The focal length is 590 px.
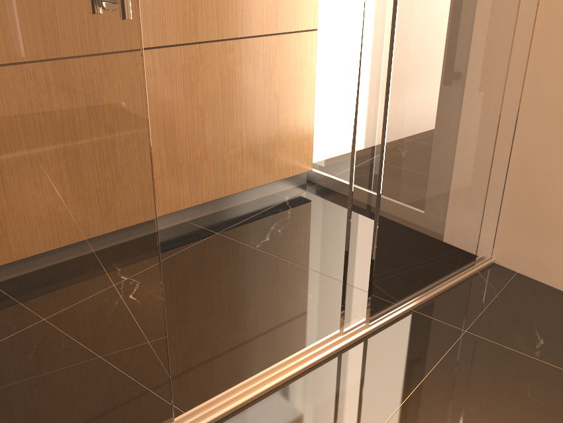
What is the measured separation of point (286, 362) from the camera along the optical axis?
208cm

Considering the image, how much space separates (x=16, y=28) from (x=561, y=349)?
207 cm

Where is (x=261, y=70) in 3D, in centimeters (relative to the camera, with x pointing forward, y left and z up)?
(311, 11, 74)

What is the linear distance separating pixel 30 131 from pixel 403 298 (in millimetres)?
1626

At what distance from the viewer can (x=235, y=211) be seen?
130 inches

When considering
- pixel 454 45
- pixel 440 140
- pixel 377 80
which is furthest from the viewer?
pixel 440 140

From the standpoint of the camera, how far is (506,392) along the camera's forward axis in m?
1.98

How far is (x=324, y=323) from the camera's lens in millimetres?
2325

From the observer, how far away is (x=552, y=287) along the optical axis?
8.53ft

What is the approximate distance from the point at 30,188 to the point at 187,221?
192cm

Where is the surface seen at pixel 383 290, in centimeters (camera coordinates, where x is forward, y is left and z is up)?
(226, -39, -30)

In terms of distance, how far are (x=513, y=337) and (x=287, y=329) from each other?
86 cm

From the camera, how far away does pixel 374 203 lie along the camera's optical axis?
209 centimetres

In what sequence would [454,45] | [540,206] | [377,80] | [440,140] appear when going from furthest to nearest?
1. [540,206]
2. [440,140]
3. [454,45]
4. [377,80]

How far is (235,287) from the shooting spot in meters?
2.56

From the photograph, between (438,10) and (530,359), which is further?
(530,359)

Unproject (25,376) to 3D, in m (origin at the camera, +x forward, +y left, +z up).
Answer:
(1.38, 0.61, -0.39)

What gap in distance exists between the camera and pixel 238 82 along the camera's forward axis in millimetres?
3033

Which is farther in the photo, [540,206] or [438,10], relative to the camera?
[540,206]

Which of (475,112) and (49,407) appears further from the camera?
(475,112)

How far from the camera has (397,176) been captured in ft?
6.79

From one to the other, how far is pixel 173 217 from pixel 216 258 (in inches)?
17.8

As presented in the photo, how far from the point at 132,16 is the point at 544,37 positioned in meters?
1.76
